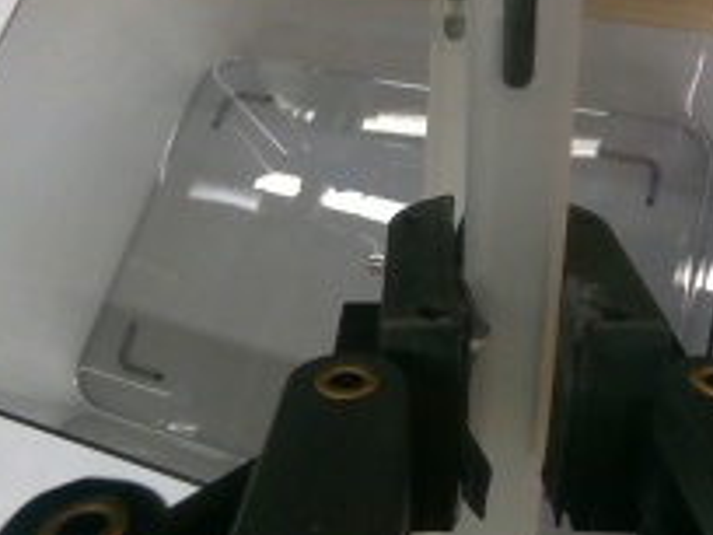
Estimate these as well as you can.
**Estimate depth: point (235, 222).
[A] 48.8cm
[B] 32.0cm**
[B]

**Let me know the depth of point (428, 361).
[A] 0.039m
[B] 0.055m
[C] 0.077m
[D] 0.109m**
[C]

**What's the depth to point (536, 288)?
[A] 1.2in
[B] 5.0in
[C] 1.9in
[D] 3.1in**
[D]

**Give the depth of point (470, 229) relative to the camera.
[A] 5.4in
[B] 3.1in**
[B]

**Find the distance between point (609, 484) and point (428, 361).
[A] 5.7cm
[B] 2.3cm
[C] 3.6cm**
[B]

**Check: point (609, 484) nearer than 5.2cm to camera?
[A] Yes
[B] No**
[B]

